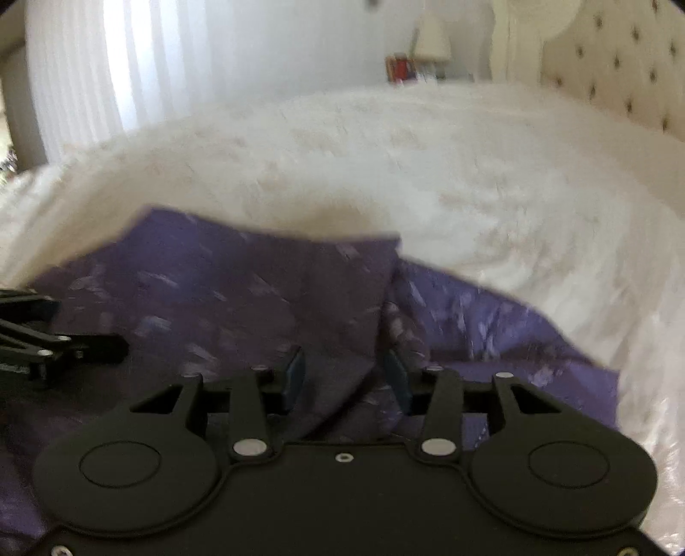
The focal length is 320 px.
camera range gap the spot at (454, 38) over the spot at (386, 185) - 83 cm
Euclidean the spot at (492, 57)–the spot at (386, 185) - 128 cm
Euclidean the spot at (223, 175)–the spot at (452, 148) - 32 cm
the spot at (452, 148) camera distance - 42 cm
